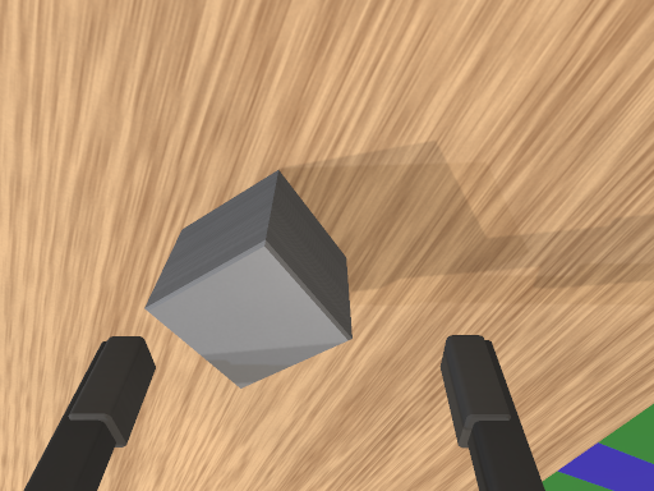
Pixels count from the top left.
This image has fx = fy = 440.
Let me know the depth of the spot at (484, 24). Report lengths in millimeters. Roughly 90 millimeters.
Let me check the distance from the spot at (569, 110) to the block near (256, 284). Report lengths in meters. They're about 0.080 meters apart.
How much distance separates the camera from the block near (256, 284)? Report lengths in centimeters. Somewhere near 8.7 centimeters.
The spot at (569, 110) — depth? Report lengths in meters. About 0.100 meters from the camera.
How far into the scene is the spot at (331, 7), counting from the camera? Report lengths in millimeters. About 87 millimeters.
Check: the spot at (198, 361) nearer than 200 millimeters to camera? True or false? True
